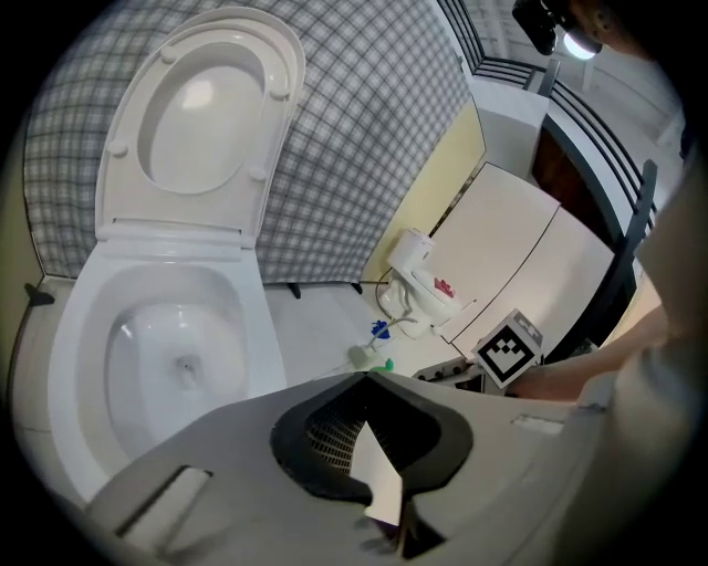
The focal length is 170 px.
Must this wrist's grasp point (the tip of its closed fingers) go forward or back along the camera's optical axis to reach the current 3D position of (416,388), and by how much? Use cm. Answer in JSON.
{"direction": "back", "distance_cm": 3.2}

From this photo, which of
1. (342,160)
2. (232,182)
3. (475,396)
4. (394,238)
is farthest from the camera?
(394,238)

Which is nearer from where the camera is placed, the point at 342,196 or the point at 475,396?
the point at 475,396

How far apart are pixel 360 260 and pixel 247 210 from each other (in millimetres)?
943

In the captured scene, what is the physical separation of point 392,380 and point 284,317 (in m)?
0.82

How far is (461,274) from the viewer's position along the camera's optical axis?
4.945ft

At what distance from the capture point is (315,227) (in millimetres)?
810

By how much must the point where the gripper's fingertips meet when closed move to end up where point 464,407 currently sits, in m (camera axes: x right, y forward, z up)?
(0.035, -0.059, 0.004)

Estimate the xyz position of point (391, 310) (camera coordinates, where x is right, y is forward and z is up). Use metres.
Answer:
(0.276, 1.347, -0.208)

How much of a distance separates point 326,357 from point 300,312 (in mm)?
293

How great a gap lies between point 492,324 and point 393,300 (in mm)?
1005

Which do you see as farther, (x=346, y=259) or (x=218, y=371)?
(x=346, y=259)

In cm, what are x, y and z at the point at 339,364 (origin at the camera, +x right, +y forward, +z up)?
(-8.7, 75.1, -38.0)

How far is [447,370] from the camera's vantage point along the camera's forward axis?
236 mm

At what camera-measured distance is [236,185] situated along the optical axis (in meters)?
0.28

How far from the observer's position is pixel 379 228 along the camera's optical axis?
111.9 cm

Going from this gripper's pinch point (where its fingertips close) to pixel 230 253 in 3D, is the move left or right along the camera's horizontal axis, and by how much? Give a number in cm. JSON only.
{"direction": "left", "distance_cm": 28.9}

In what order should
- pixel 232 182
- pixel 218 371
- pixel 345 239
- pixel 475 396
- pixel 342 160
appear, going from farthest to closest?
pixel 345 239 → pixel 342 160 → pixel 218 371 → pixel 232 182 → pixel 475 396

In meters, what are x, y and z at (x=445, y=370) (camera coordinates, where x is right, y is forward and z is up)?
(0.144, 0.238, -0.141)

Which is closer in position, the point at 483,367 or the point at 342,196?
the point at 483,367

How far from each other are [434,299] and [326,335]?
72.1 cm

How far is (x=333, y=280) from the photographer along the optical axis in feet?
3.95

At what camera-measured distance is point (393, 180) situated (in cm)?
89.0

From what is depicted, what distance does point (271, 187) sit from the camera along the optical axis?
55.2 cm

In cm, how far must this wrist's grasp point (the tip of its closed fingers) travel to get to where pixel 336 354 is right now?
75.0

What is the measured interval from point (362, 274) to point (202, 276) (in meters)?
1.15

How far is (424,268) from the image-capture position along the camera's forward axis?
129.3 cm
